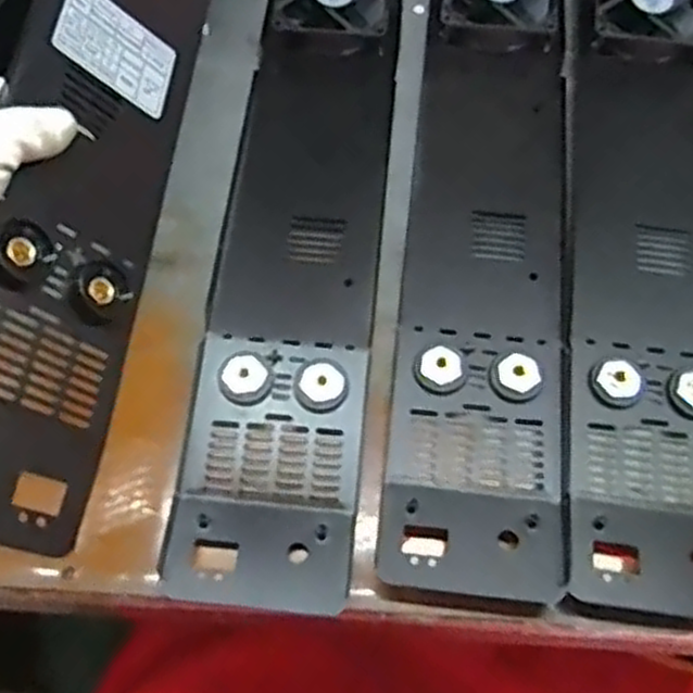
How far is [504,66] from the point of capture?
0.577 meters

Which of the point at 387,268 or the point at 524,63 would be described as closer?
the point at 387,268

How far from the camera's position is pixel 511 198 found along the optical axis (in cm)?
53.1

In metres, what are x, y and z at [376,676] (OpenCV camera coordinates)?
(0.019, 0.211, 0.541)

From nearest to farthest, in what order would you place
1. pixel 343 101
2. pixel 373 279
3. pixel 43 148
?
pixel 43 148 → pixel 373 279 → pixel 343 101

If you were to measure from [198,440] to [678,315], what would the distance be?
291 mm

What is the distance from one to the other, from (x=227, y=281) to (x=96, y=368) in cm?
12.1

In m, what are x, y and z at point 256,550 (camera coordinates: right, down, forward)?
(-0.047, 0.106, 0.438)

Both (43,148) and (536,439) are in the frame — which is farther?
(536,439)

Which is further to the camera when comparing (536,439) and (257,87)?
(257,87)

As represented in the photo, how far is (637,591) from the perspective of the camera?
42.3 centimetres

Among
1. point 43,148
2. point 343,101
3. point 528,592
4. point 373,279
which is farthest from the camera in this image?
point 343,101

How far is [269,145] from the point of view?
54.2cm

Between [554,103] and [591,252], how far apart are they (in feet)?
0.392

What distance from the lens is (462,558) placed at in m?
0.433

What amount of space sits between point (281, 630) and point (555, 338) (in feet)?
0.866

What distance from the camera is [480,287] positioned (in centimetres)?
50.2

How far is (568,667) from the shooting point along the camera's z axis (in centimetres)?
53.1

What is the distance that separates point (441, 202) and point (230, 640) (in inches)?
12.67

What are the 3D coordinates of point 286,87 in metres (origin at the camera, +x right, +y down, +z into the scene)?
(-0.041, -0.178, 0.562)

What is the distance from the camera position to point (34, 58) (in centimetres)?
41.0

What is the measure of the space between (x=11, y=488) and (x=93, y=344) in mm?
78

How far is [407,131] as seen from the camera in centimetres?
55.1
